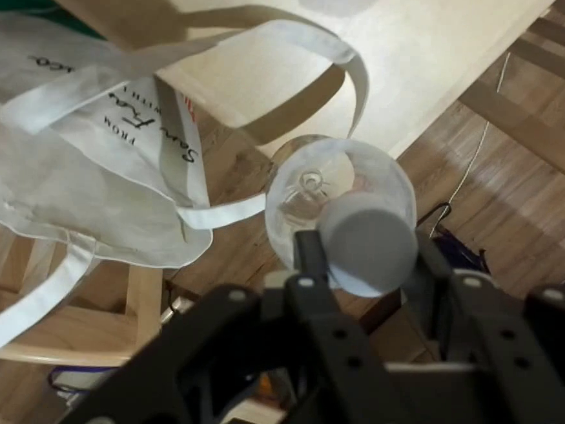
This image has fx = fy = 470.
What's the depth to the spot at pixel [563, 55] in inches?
29.2 in.
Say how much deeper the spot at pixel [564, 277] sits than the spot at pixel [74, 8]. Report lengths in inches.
72.4 in.
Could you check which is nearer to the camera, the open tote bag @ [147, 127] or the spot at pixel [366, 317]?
The open tote bag @ [147, 127].
